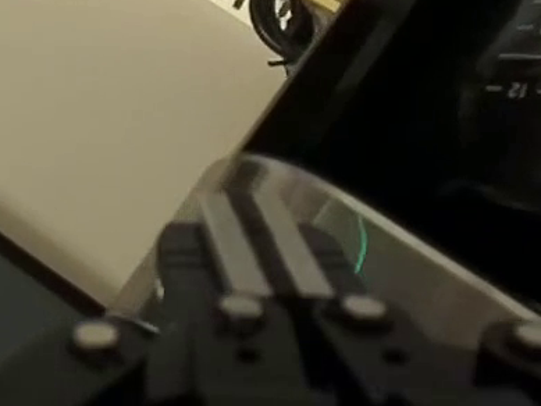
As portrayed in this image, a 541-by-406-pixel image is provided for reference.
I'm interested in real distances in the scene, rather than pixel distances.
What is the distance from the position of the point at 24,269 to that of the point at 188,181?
11.0 cm

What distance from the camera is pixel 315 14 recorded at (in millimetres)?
625

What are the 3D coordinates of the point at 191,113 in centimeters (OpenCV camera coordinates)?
(-4.8, -5.5, 62.5)

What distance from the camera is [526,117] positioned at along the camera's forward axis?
279mm

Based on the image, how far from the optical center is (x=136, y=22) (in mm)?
639

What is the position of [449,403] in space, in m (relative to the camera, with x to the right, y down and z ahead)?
(0.017, 0.020, 0.110)

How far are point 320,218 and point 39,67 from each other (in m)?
0.429

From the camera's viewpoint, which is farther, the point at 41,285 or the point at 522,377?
the point at 41,285

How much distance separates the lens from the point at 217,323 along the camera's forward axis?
0.423ft

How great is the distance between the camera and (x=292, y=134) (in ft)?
0.968

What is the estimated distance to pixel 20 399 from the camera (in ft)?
0.352

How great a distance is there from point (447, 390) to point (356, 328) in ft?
0.066

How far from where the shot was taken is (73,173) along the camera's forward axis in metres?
0.596

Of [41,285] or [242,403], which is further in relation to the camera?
[41,285]

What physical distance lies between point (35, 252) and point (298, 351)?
0.469 m

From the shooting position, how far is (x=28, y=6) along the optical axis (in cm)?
62.7

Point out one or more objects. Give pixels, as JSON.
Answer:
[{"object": "green glow", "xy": [363, 245]}]
